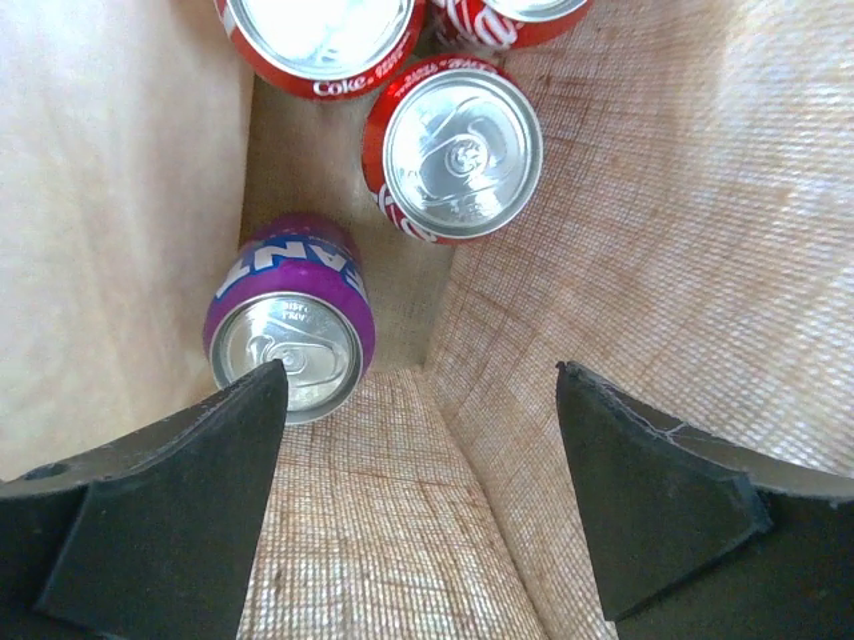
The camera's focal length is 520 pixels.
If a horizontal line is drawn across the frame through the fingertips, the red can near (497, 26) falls above it.
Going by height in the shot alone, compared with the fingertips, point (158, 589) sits lower.
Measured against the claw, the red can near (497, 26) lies right.
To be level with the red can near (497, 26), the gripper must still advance 97 mm.
